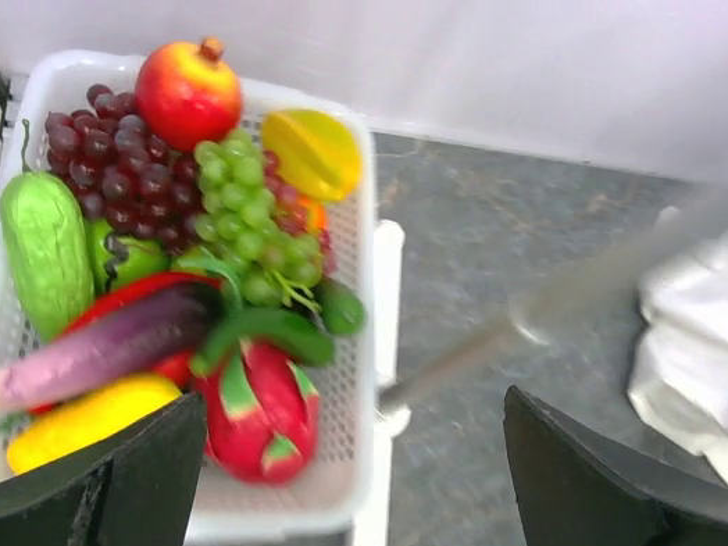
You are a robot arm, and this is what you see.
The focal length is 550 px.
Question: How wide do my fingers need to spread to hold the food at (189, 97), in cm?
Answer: The width of the food at (189, 97) is 7.2 cm.

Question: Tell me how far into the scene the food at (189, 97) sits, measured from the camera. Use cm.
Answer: From where the picture was taken, the food at (189, 97) is about 37.1 cm away.

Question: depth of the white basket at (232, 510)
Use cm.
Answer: In camera coordinates, the white basket at (232, 510) has a depth of 35.9 cm.

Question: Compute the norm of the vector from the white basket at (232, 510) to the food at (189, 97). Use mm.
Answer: The food at (189, 97) lies at a distance from the white basket at (232, 510) of about 280 mm.

